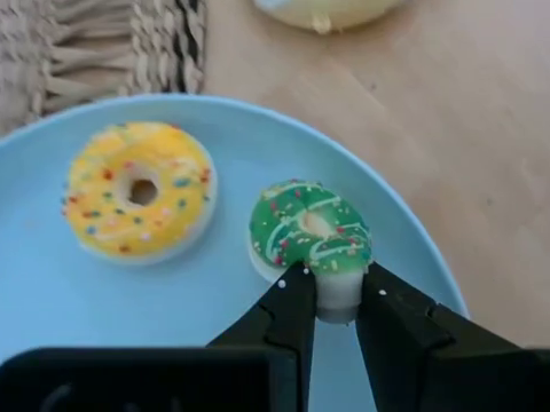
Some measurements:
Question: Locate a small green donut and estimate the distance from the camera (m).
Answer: (309, 238), 0.100m

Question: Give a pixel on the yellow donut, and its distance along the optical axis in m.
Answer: (140, 191), 0.120m

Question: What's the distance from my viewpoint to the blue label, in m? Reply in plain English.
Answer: I'd need a view that shows the blue label, and this one doesn't.

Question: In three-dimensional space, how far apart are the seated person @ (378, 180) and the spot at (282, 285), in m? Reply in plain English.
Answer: This photo doesn't show any seated person.

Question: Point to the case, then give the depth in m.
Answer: I can't spot any case.

